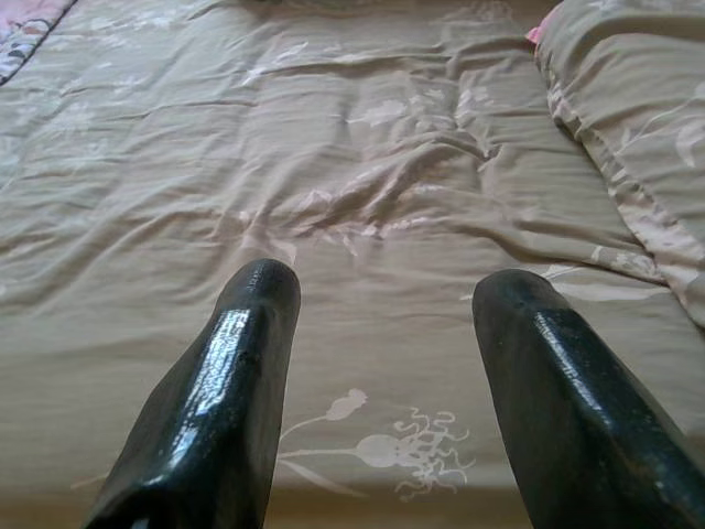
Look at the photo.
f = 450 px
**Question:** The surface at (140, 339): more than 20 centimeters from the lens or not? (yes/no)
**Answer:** yes

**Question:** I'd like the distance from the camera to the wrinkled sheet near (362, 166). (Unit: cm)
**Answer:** 49.8 centimeters

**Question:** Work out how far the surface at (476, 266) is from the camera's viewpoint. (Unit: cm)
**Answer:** 39.5 centimeters

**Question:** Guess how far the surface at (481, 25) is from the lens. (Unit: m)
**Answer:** 0.715 meters

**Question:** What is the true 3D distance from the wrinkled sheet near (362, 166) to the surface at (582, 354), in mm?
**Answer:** 451 millimeters

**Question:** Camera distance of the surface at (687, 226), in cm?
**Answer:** 33.2 centimeters

